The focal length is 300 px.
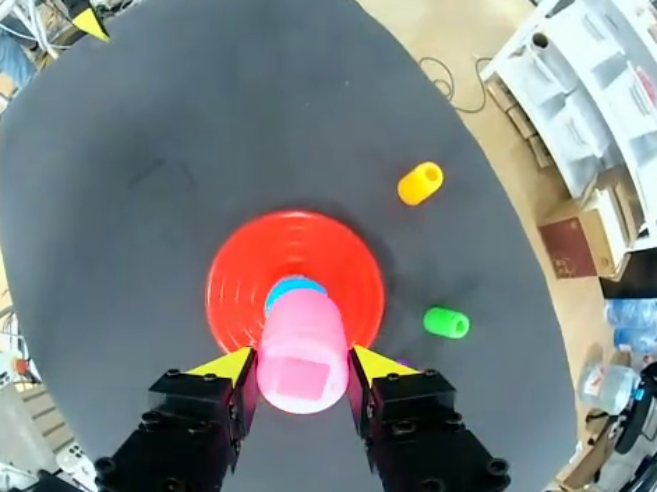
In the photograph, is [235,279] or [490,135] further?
[490,135]

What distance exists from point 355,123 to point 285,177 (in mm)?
102

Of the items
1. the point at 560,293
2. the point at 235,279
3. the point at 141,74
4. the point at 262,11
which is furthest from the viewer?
the point at 560,293

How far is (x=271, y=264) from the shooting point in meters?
0.262

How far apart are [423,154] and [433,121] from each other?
5.0 centimetres

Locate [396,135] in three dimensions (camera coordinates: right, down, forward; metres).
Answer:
(0.079, -0.125, 0.315)

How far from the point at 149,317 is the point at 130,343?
0.044 meters

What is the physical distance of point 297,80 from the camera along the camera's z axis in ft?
1.019

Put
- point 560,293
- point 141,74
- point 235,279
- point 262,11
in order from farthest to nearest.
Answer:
point 560,293 → point 262,11 → point 141,74 → point 235,279

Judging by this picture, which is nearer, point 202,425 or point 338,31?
point 202,425

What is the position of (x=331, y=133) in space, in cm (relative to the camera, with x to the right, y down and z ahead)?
(0.4, -12.4, 30.7)

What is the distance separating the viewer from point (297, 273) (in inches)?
10.45

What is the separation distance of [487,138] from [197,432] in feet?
4.932

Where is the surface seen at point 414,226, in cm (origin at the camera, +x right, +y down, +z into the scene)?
(9.2, -2.1, 30.6)

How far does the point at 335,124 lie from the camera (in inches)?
12.15

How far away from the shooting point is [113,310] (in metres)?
0.261

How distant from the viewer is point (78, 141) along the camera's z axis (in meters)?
0.273

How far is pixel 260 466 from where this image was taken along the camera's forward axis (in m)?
0.260

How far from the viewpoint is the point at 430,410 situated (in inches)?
2.92

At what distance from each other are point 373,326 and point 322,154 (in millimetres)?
184

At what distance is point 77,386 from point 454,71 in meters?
1.765

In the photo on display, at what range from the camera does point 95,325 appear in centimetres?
25.6

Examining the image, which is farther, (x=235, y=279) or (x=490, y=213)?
(x=490, y=213)
